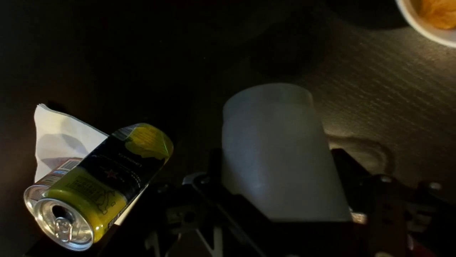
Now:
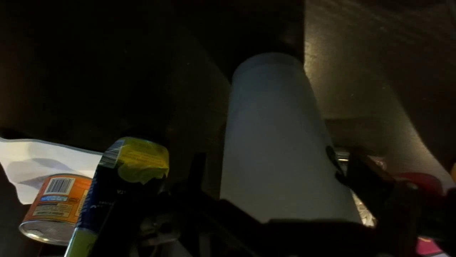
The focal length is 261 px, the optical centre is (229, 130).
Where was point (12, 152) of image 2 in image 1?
[49, 122]
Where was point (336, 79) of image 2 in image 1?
[326, 89]
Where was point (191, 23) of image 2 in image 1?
[212, 22]
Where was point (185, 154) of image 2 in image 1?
[188, 155]
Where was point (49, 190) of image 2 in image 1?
[62, 166]
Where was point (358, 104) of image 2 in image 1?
[350, 120]
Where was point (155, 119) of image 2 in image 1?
[170, 111]
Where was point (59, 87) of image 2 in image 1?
[105, 68]
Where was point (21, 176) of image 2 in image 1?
[47, 152]
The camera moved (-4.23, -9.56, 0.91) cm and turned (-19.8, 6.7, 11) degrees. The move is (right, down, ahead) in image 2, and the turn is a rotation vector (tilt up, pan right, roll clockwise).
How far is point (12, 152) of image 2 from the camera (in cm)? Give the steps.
Match in image 1: (49, 122)
Lens distortion: small
Without the rotation = (49, 122) rotated by (19.8, -6.7, -11) degrees = (-19, 67)
Disparity in y = 67 - 152 = -85 px
Pixels from centre = 67 - 130 = -63 px
Depth = (focal length × move down - pixels from centre × move ahead) / disparity = (261 × (-9.56) - (-63) × 0.91) / (-85) = (-2495.16 - (-57.33)) / (-85) = -2437.83 / (-85) = 28.7 cm
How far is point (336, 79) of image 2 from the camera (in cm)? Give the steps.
Match in image 1: (326, 89)
Lens distortion: small
Without the rotation = (326, 89) rotated by (19.8, -6.7, -11) degrees = (283, -27)
Disparity in y = -27 - 79 = -106 px
Pixels from centre = -27 - 130 = -157 px
Depth = (focal length × move down - pixels from centre × move ahead) / disparity = (261 × (-9.56) - (-157) × 0.91) / (-106) = (-2495.16 - (-142.87)) / (-106) = -2352.29 / (-106) = 22.2 cm
